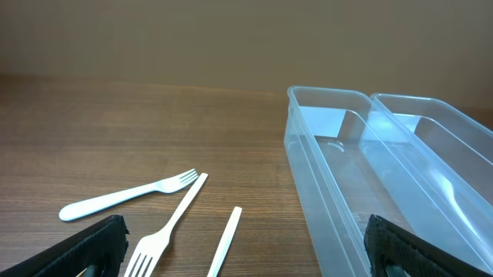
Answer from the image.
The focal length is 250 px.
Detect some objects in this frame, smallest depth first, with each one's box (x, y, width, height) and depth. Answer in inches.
white plastic fork: [124, 173, 84, 104], 9.3 in
white plastic utensil handle: [207, 207, 35, 70], 10.7 in
white plastic utensil handle: [59, 184, 97, 37], 11.0 in
white plastic fork: [59, 169, 139, 52], 11.0 in
white plastic utensil handle: [159, 173, 49, 61], 12.8 in
clear plastic bin: [372, 94, 121, 175], 15.5 in
clear plastic bin: [284, 87, 208, 189], 16.5 in

